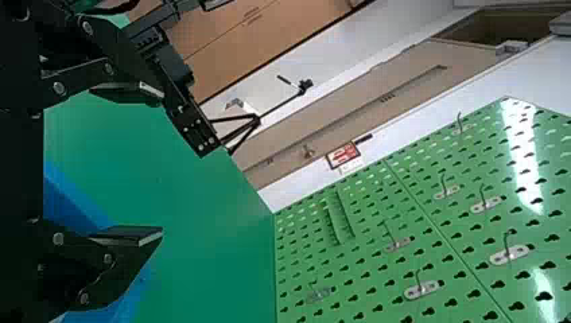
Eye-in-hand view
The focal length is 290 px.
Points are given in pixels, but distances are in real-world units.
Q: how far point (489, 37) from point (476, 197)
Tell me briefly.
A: Looks like 86.7 inches.
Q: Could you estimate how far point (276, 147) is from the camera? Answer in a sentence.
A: That's 84.5 inches.
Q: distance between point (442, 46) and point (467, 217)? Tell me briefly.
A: Roughly 71.4 inches.
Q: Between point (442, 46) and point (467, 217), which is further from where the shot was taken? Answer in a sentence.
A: Point (442, 46) is the more distant one.
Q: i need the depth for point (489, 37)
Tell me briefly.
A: 91.1 inches.
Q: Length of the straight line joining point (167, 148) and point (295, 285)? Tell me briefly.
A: Roughly 20.9 inches.
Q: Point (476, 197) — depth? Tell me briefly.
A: About 30.8 inches from the camera.
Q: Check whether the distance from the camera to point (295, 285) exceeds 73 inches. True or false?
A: False.
